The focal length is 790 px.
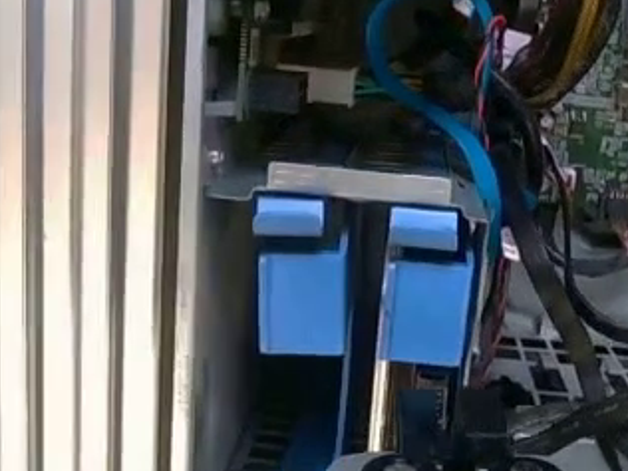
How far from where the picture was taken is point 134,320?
0.38 meters

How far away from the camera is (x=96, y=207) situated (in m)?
0.37

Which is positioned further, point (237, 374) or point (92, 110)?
point (92, 110)

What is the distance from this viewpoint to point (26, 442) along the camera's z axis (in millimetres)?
406

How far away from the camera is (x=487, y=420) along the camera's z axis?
0.471 ft

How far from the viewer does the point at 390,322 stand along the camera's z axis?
0.640 feet

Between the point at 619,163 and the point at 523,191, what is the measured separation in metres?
0.10

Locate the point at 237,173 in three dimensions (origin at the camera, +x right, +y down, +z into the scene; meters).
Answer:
(-0.019, -0.016, 0.201)

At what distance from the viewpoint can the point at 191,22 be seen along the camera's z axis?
0.559 feet

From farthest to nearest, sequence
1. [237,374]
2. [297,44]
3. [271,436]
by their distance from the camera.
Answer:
[271,436] > [237,374] > [297,44]

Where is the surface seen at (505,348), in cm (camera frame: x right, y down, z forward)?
(8.1, 4.7, 32.9)

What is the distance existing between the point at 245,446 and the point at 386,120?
12.9cm

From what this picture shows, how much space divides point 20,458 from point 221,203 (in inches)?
10.35

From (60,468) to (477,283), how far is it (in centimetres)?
28.2

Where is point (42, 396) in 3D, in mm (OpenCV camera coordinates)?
(-130, 77, 398)

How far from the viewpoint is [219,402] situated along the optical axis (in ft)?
0.81

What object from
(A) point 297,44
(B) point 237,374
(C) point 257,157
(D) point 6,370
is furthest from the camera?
(D) point 6,370

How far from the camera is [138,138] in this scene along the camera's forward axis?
35.8cm

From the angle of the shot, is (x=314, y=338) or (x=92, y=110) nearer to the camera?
(x=314, y=338)

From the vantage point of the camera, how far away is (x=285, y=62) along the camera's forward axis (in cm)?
22.2

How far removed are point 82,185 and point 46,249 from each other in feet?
0.12

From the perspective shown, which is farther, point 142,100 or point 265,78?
point 142,100

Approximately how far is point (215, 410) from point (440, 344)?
3.21 inches
